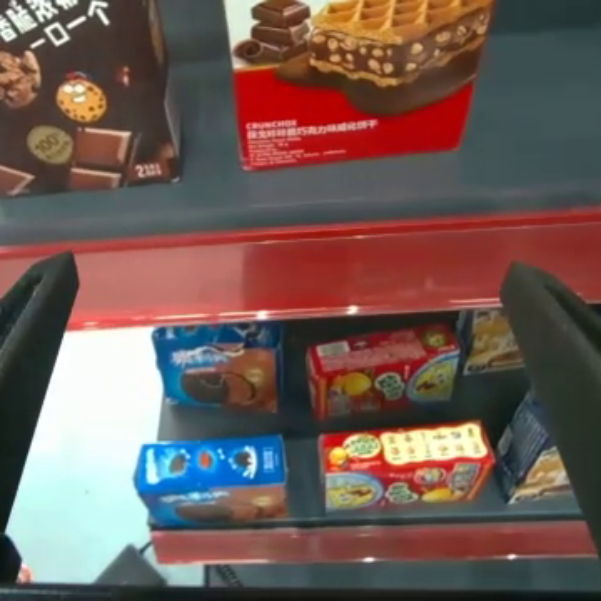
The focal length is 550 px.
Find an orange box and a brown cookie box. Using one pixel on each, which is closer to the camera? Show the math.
Orange box: at (399, 466), depth ≈ 46.2 cm
Brown cookie box: at (42, 69), depth ≈ 19.9 cm
Compare the depths: 19.9 < 46.2
Answer: brown cookie box
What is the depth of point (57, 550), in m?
0.95
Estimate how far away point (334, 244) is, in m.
0.22
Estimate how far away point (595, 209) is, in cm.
21.5
